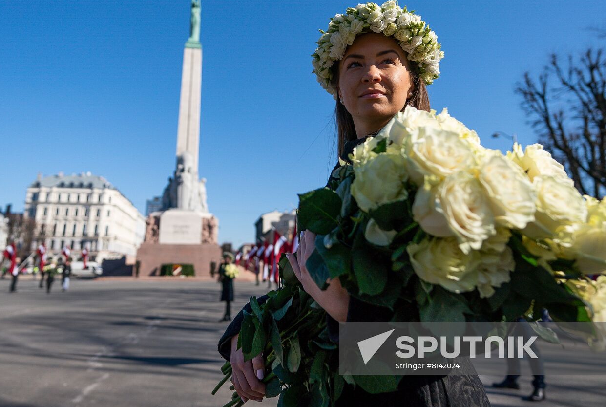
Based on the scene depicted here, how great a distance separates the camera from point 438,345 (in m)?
1.09

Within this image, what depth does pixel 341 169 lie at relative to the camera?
1.19m

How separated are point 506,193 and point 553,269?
0.90ft

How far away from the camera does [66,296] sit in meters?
19.5

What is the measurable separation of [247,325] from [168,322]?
10.7m

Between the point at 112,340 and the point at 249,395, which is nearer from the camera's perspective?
the point at 249,395

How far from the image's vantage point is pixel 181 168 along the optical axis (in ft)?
121

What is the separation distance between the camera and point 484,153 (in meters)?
0.96

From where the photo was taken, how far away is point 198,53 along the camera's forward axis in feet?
135

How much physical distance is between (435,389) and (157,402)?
14.9 ft

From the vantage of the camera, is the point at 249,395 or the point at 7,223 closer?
the point at 249,395

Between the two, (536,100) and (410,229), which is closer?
(410,229)

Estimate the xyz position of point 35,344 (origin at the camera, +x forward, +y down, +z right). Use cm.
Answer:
(822, 252, -480)

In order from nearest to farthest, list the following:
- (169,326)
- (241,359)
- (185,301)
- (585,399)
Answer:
(241,359) → (585,399) → (169,326) → (185,301)

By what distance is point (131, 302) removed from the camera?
54.7ft

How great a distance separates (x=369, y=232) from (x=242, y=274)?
40118mm

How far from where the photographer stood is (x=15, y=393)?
5202 mm

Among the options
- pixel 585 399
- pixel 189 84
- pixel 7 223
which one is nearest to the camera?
pixel 585 399

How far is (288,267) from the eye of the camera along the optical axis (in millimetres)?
1510

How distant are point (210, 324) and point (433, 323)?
36.5 ft

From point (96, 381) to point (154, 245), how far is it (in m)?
31.9

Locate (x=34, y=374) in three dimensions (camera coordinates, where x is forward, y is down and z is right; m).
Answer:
(6.03, 2.25, -3.53)

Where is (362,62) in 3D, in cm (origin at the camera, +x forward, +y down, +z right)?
(180, -57, 24)
